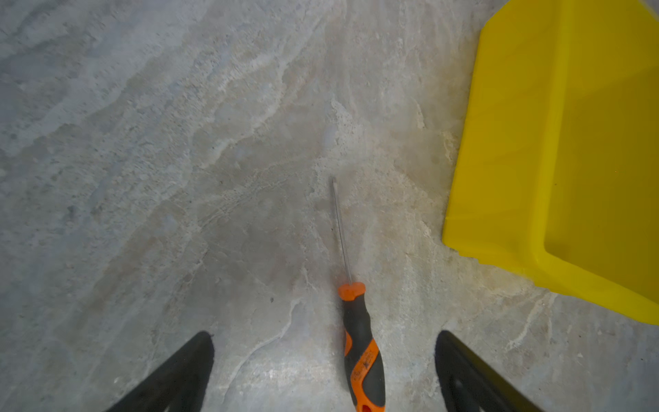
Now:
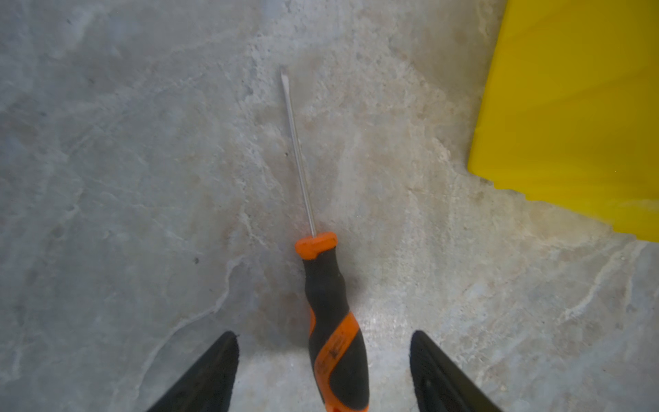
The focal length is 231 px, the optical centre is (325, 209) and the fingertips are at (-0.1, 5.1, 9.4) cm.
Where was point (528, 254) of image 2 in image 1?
[482, 300]
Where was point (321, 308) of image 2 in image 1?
[356, 333]
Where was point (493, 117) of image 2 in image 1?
[456, 212]
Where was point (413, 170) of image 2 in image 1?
[408, 241]
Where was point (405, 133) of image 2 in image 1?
[403, 217]
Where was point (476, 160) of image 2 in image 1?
[447, 237]
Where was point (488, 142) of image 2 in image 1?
[454, 227]
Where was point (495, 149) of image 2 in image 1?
[458, 233]
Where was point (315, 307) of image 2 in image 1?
[351, 332]
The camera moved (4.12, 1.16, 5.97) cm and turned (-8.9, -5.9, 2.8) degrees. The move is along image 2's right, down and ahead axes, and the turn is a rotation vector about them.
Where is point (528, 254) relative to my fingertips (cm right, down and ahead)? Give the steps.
In image 1: (482, 300)
Lens distortion: small
Corrected for the turn = (482, 300) rotated by (8.9, 5.9, -2.8) degrees = (515, 258)
Shift in x = 515 − 528 = -13 px
Pixels from centre = 515 − 325 = 190 px
Depth = (focal length × move right − pixels from centre × move ahead) / shift = (231 × 4.12 − 190 × 5.97) / (-13) = (951.72 − 1134.3) / (-13) = -182.58 / (-13) = 14.0 cm
Right of the camera ≈ 12.4 cm
Down from the camera ≈ 2.6 cm
From the fingertips = (right, down, depth) − fingertips = (12.4, 2.6, 14.0) − (-0.1, 5.1, 9.4) = (12.5, -2.5, 4.6) cm
Between the fingers? no
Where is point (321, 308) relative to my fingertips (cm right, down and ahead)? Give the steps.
In image 1: (356, 333)
Lens distortion: small
Corrected for the turn = (356, 333) rotated by (8.9, 5.9, -2.8) degrees = (383, 290)
Shift in x = 383 − 321 = 62 px
Pixels from centre = 383 − 325 = 58 px
Depth = (focal length × move right − pixels from centre × move ahead) / shift = (231 × 4.12 − 58 × 5.97) / 62 = (951.72 − 346.26) / 62 = 605.46 / 62 = 9.8 cm
Right of the camera ≈ -0.2 cm
Down from the camera ≈ 3.9 cm
From the fingertips = (right, down, depth) − fingertips = (-0.2, 3.9, 9.8) − (-0.1, 5.1, 9.4) = (-0.1, -1.2, 0.4) cm
Between the fingers? maybe
